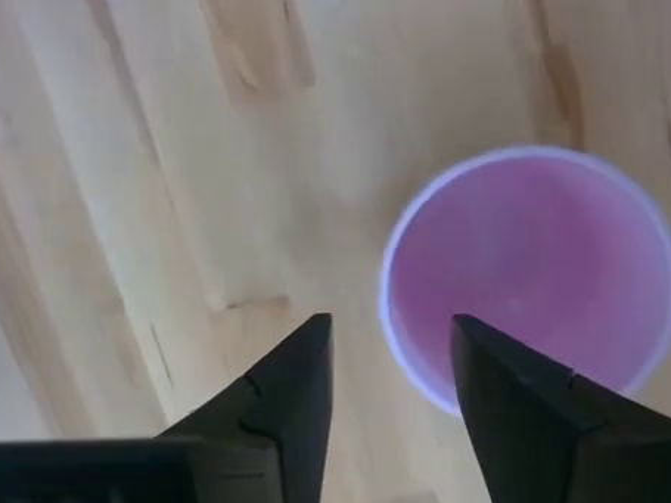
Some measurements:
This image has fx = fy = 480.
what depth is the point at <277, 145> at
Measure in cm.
23.2 cm
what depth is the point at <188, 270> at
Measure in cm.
25.1 cm
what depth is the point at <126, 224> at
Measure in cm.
25.2 cm
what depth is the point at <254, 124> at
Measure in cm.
23.2 cm
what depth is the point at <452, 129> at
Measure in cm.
21.8 cm
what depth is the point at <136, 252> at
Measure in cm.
25.4 cm
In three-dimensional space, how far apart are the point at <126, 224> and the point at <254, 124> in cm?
8.6 cm
